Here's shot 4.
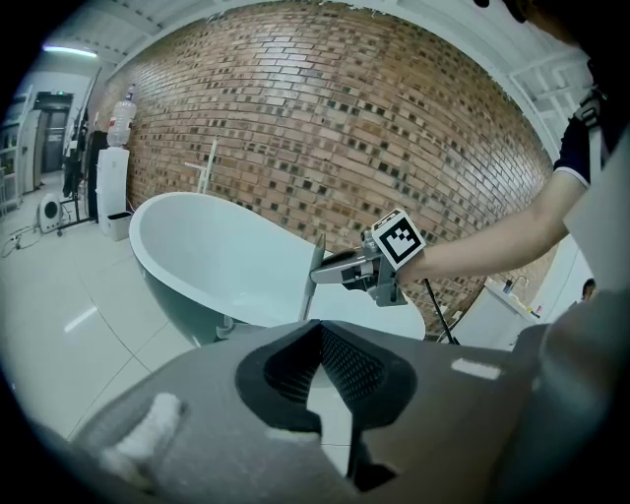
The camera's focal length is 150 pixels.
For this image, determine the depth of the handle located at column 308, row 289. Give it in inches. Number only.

11.1

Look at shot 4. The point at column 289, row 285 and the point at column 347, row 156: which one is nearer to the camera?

point at column 347, row 156

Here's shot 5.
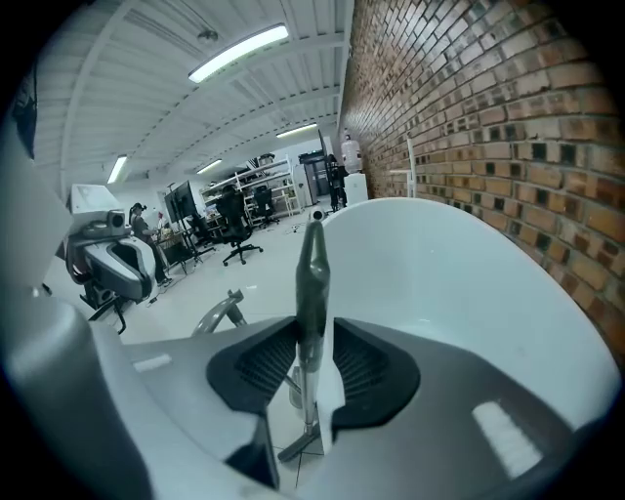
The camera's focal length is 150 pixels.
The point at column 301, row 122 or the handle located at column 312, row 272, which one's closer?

handle located at column 312, row 272

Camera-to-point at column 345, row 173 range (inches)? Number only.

92.8

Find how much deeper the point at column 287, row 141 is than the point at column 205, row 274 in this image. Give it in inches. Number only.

83.1

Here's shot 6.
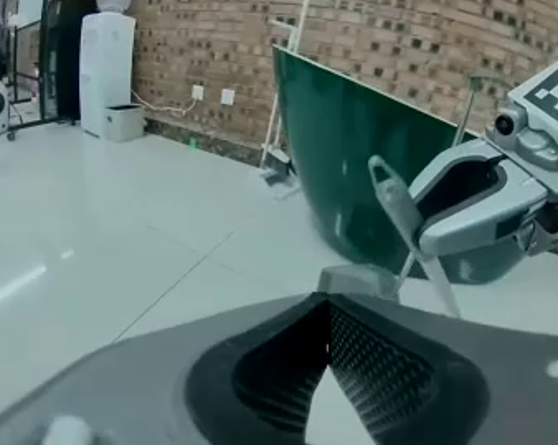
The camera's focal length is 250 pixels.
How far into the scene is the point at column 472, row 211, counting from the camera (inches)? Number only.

5.6

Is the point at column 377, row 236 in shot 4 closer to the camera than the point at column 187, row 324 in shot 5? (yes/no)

yes

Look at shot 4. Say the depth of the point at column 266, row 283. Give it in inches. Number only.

33.4

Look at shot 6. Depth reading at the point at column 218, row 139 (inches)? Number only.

61.5

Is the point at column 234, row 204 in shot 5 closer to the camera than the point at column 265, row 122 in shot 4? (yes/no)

no

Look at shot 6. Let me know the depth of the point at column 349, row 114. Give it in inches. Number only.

21.7

